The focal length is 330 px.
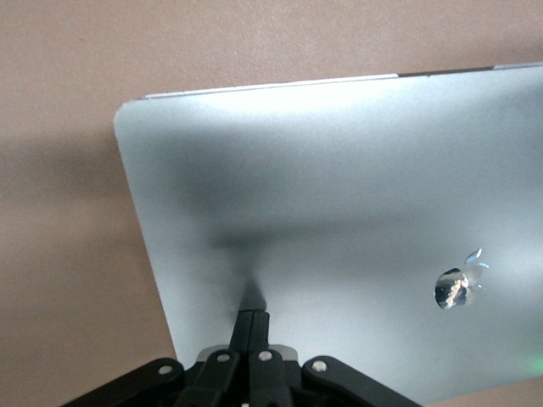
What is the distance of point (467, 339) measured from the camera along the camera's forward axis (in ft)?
0.705

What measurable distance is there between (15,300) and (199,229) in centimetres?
9.8

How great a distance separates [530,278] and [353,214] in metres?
0.135

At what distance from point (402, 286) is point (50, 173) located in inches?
7.59

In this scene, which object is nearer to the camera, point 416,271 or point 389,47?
point 389,47

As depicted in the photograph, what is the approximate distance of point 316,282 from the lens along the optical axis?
183 millimetres

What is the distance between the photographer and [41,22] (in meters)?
0.131

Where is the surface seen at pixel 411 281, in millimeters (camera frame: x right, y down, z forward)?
(81, 44, 193)

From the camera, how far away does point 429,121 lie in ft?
0.551

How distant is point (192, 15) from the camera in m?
0.140

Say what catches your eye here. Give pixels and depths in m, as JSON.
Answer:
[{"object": "apple logo", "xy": [456, 286], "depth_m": 0.200}, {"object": "lid", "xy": [339, 212], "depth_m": 0.173}]

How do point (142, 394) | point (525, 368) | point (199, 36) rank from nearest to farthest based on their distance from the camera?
point (142, 394)
point (199, 36)
point (525, 368)

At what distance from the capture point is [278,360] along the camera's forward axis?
0.115m

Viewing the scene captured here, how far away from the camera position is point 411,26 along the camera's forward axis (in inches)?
6.22

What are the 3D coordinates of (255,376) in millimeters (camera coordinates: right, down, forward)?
(-6, 54, 104)

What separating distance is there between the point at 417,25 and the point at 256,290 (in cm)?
15.6

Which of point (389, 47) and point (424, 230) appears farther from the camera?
point (424, 230)

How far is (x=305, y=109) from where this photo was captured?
0.508ft
